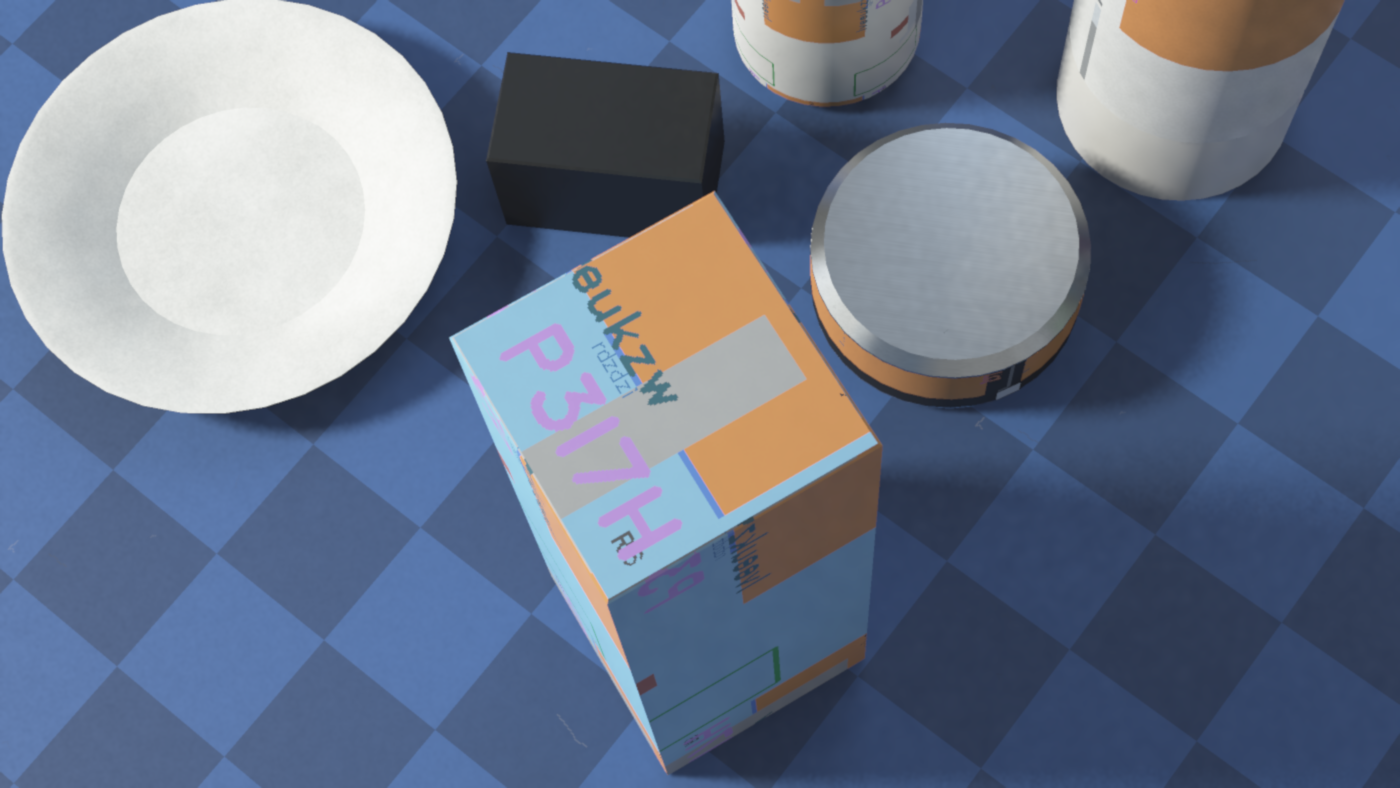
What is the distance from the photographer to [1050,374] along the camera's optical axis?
0.669 metres

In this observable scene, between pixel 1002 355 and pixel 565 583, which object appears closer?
pixel 565 583

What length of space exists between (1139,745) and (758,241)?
0.650ft

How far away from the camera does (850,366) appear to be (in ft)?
2.184

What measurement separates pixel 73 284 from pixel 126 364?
0.118 ft

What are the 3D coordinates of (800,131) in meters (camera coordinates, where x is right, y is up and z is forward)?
(0.033, 0.086, 0.704)

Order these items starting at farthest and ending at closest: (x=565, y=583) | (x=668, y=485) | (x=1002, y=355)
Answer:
(x=1002, y=355)
(x=565, y=583)
(x=668, y=485)

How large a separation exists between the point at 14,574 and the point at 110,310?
8.8cm

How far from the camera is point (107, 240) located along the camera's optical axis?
697 millimetres

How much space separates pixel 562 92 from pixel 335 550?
158 mm

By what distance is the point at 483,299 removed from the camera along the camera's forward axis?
0.689 m

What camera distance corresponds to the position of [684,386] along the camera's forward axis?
465 mm

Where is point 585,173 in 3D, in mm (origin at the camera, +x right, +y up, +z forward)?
(-35, 67, 652)

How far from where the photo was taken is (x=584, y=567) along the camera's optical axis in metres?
0.454

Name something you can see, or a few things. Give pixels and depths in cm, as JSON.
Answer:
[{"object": "plate", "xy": [229, 206], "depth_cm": 70.1}, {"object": "can", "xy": [948, 264], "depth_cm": 64.6}]

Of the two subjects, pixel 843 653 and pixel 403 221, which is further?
pixel 403 221

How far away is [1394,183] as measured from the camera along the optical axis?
2.252 feet

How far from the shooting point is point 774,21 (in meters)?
0.659
